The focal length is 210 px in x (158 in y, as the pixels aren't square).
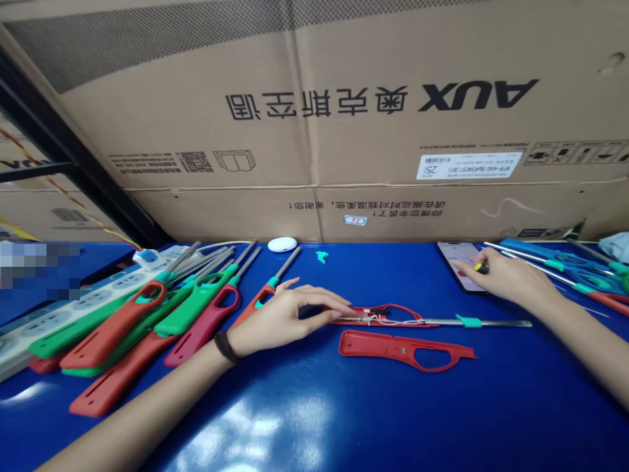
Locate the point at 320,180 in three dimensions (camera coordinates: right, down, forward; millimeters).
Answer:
(12, -124, 360)

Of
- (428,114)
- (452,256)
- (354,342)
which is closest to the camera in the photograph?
(354,342)

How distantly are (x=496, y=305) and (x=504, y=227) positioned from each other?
22.6 centimetres

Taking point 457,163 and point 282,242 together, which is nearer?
point 457,163

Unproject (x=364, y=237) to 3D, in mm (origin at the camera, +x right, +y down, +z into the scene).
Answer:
(111, 4, 446)

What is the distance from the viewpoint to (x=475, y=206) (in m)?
0.354

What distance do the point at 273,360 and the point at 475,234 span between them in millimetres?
461

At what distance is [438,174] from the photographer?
316 mm

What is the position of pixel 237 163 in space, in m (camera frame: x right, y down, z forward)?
(-0.121, -0.156, 0.358)

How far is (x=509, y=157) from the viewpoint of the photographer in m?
0.280

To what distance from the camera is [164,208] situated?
0.467 m

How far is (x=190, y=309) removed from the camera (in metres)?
0.309

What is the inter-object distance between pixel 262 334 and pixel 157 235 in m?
0.449

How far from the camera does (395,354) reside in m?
0.232

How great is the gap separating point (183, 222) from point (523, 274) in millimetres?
610

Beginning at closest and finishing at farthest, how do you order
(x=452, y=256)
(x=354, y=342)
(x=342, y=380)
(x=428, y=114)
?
(x=342, y=380)
(x=354, y=342)
(x=428, y=114)
(x=452, y=256)

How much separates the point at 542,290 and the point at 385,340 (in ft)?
0.653

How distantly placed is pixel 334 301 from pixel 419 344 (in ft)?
0.398

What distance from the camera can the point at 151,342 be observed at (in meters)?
0.283

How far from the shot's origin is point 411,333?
250mm

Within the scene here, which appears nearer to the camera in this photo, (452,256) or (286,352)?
(286,352)

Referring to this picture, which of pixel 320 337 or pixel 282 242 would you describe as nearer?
pixel 320 337

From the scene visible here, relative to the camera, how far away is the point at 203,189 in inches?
16.13
